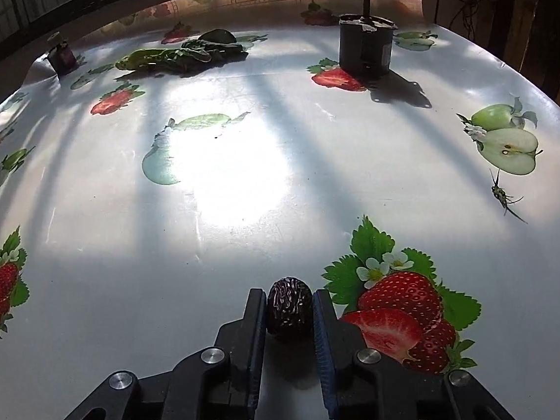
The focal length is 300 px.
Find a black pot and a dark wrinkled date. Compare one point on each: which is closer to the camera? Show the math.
Black pot: pixel (364, 44), depth ≈ 25.9 cm
Dark wrinkled date: pixel (288, 315), depth ≈ 11.2 cm
Comparison: 11.2 < 25.9
Answer: dark wrinkled date
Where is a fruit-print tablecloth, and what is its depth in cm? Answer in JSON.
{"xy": [216, 174], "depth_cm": 19.4}
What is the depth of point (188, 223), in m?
0.168
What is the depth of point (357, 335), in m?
0.088
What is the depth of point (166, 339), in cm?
12.4
